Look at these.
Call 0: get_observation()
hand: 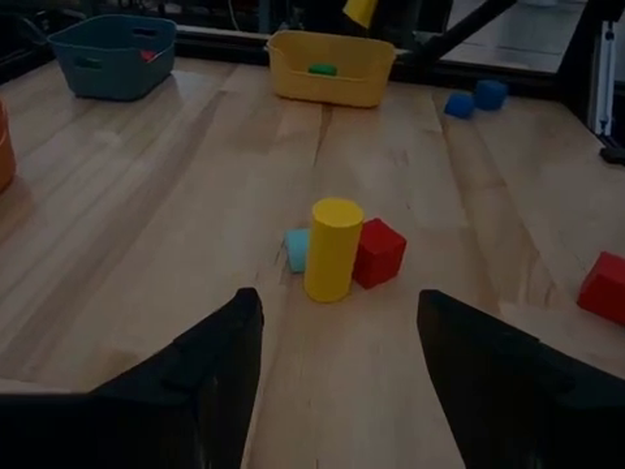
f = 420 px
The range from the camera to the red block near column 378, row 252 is 25.7 cm.
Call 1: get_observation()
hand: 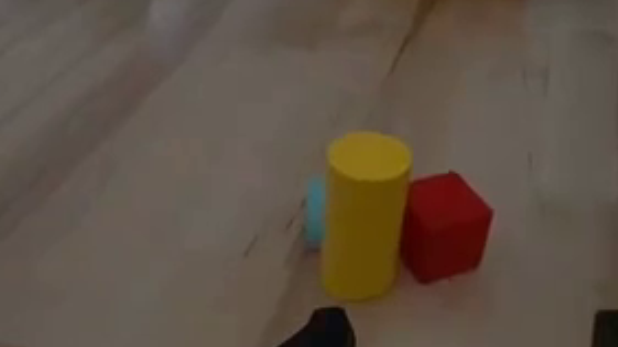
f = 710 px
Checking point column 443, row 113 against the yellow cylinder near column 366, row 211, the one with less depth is the yellow cylinder near column 366, row 211.
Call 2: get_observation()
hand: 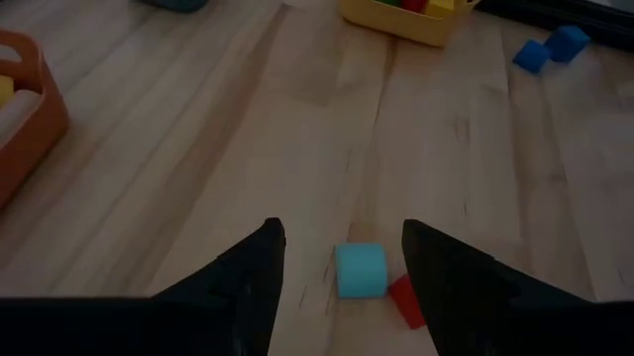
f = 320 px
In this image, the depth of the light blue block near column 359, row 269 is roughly 19.6 cm.
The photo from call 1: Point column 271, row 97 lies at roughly 38.5 cm from the camera.
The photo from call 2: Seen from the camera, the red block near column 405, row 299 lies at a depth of 19.5 cm.
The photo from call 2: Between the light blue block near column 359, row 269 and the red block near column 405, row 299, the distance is 3.3 cm.
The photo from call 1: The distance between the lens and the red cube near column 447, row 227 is 26.2 cm.
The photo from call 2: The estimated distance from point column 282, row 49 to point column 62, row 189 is 22.8 cm.
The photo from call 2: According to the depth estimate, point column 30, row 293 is 18.1 cm from the camera.
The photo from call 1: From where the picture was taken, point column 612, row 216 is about 31.4 cm away.
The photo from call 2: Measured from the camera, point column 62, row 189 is 21.7 cm away.
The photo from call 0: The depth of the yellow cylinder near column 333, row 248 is 23.4 cm.
